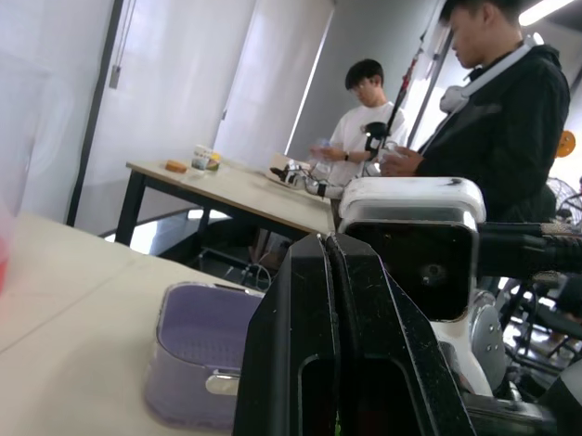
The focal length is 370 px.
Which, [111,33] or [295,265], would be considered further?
[111,33]

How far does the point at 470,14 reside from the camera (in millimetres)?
936

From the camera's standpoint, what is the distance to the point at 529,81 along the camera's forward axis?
870 mm

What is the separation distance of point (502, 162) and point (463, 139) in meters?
0.11

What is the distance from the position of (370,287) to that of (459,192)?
74mm

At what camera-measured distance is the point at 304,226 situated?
49.19 inches

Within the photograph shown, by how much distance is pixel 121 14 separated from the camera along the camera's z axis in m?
1.16

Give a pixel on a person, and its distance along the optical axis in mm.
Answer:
(497, 115), 887 mm

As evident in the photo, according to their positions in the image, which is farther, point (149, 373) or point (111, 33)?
point (111, 33)

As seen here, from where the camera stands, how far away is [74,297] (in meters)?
0.46

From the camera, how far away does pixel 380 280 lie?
0.07 m

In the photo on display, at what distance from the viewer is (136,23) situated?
4.091 feet

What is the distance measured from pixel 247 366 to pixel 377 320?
0.02 meters

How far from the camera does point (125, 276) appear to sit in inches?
21.59

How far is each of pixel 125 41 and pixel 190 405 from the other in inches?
49.83

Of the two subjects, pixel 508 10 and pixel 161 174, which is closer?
pixel 508 10

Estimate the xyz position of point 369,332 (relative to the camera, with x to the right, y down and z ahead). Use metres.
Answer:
(0.013, 0.019, 0.060)

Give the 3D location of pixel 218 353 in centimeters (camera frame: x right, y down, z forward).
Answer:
(-8.0, 15.2, 40.6)
